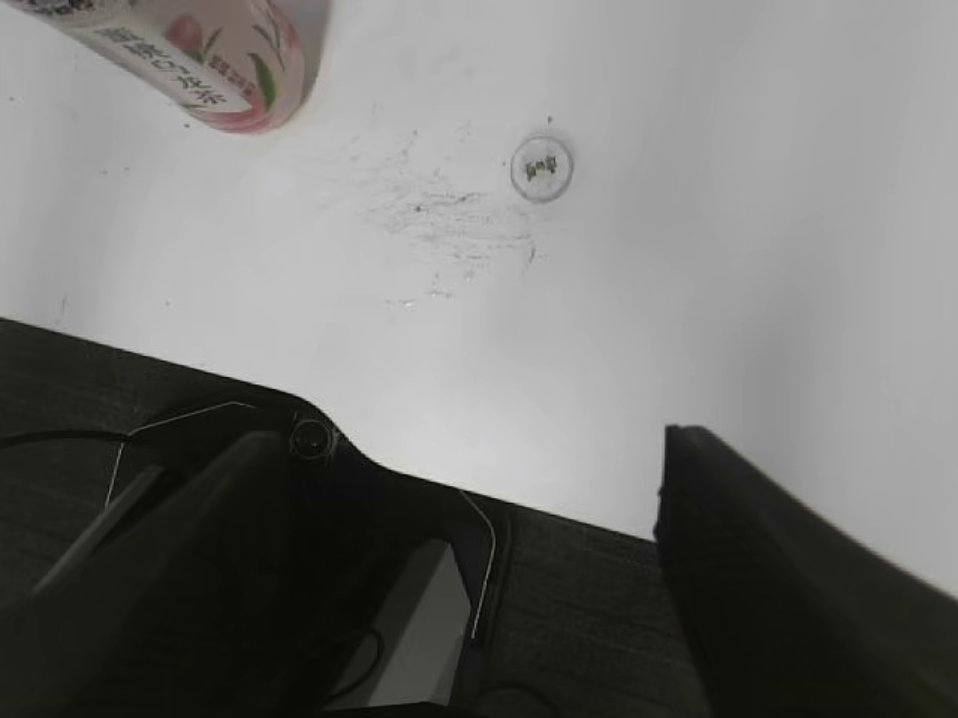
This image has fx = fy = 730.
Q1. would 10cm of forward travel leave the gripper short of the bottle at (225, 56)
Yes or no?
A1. yes

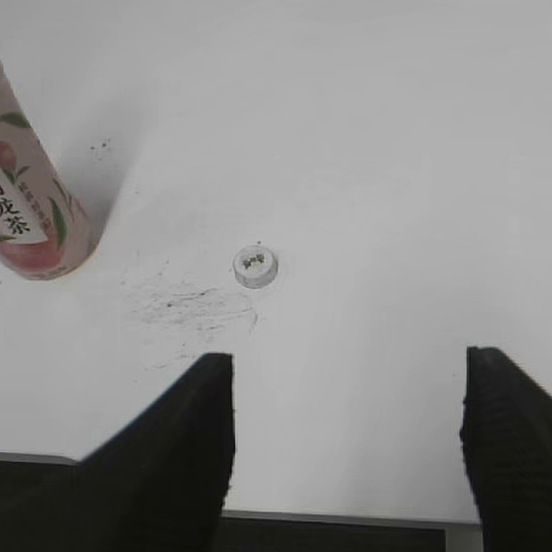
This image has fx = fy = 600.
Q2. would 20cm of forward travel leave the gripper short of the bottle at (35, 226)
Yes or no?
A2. yes

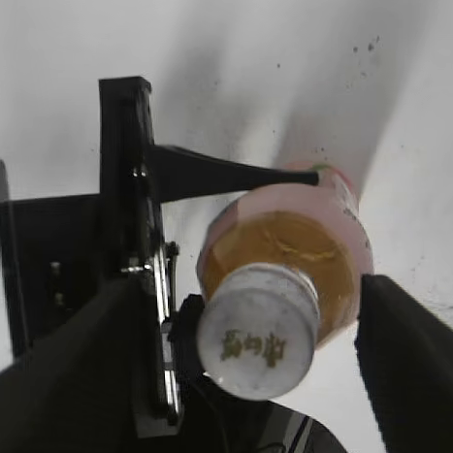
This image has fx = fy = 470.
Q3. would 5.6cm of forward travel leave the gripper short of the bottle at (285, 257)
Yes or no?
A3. no

